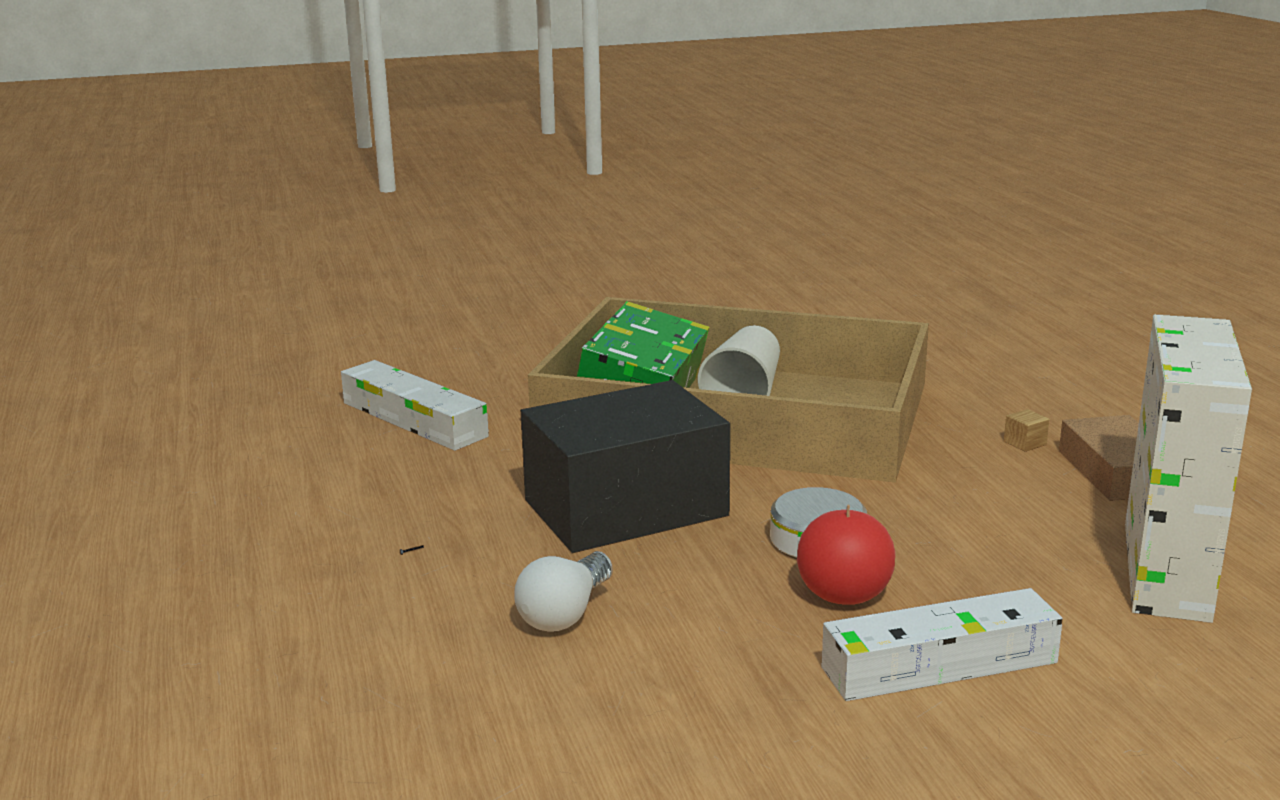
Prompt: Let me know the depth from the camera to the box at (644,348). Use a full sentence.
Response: In this image, the depth of the box at (644,348) is roughly 1.486 meters.

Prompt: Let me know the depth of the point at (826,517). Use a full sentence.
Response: In this image, the depth of the point at (826,517) is roughly 1.129 meters.

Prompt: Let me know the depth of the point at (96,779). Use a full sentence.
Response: In this image, the depth of the point at (96,779) is roughly 0.947 meters.

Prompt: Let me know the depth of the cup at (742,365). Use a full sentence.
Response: In this image, the depth of the cup at (742,365) is roughly 1.579 meters.

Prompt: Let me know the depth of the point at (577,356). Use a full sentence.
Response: In this image, the depth of the point at (577,356) is roughly 1.546 meters.

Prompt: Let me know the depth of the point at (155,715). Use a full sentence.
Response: In this image, the depth of the point at (155,715) is roughly 1.014 meters.

